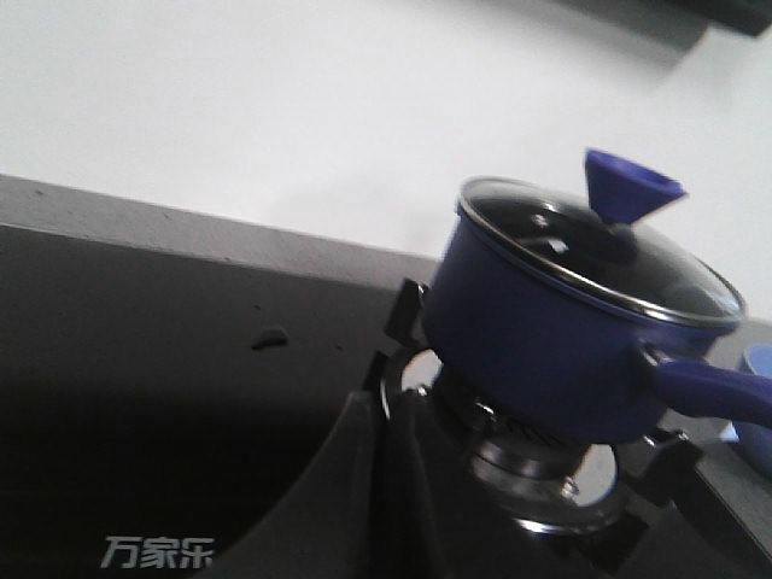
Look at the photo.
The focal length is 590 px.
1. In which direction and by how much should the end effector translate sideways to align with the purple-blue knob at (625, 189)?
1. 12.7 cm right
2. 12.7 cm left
1
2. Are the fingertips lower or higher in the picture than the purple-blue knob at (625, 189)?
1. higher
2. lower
2
